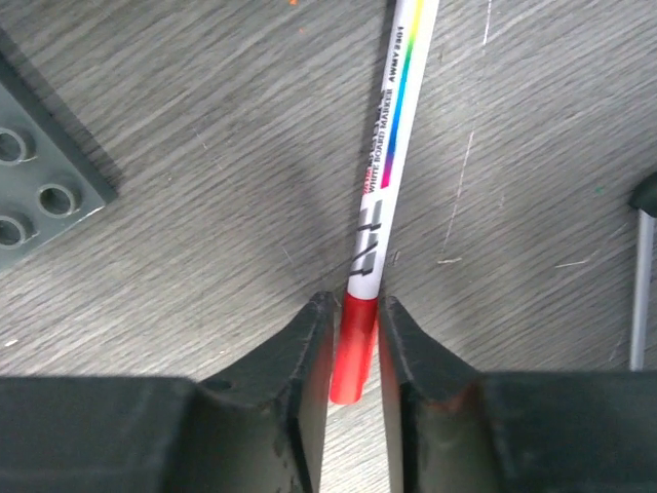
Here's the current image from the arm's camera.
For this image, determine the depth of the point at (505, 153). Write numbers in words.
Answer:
Five inches.
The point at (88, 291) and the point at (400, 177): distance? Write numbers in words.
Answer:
Four inches.
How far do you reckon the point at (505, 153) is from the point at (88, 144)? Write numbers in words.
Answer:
Five inches.
